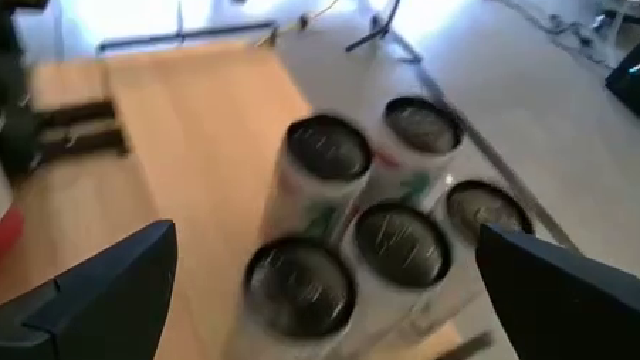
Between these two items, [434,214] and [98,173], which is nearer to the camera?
[434,214]

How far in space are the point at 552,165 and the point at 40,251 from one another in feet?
6.936

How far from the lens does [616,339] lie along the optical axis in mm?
72

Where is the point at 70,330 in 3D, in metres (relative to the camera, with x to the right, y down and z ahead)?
(-0.034, 0.020, 0.061)

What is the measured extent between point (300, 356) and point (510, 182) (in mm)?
1940

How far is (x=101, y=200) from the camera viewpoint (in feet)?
1.790

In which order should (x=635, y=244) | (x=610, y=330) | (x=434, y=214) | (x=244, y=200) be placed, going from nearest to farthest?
(x=610, y=330) < (x=434, y=214) < (x=244, y=200) < (x=635, y=244)

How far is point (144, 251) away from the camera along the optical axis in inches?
3.33

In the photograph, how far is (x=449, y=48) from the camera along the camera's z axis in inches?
98.27

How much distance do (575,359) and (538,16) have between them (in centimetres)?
336.6

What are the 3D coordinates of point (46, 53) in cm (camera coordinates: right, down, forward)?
(-113.2, -52.4, 180.3)

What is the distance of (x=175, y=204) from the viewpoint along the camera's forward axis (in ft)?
1.312

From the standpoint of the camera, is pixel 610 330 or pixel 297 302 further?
pixel 297 302

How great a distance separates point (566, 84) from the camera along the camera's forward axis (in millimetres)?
2546

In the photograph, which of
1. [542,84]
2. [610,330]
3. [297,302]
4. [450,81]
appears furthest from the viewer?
[542,84]

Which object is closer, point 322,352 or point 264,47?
point 322,352

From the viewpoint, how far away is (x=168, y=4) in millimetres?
2177

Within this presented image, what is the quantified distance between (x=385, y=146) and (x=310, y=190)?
0.205ft

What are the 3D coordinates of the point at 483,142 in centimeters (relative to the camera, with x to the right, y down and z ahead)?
(73.0, -17.1, 209.3)

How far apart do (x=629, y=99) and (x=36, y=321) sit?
3035 mm

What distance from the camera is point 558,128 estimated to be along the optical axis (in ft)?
7.504

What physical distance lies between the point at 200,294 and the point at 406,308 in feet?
0.597

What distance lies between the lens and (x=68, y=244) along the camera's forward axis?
504 mm
